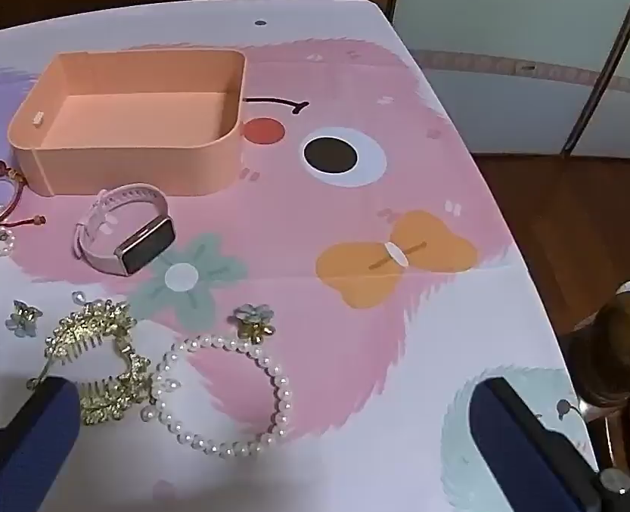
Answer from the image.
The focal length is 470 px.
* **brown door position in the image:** Not found.
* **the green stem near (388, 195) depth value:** No green stem in view.
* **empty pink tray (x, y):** (122, 172)
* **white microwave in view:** Nope.
